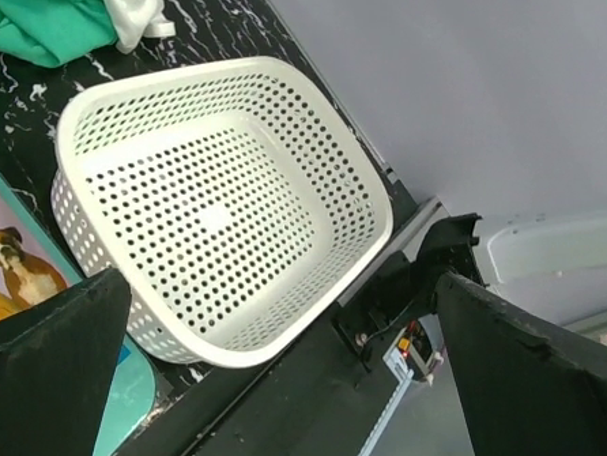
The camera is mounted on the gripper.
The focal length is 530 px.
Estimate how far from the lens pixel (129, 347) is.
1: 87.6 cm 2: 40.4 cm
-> 2
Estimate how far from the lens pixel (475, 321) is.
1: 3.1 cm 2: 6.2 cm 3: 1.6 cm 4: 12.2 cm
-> 4
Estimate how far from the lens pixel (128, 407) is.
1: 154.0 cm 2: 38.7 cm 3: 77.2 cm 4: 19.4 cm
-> 2
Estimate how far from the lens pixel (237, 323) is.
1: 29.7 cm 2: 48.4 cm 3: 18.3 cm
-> 2
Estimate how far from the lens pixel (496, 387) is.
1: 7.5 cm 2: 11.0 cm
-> 2
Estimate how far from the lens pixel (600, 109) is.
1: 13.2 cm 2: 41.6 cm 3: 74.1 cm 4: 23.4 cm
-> 3
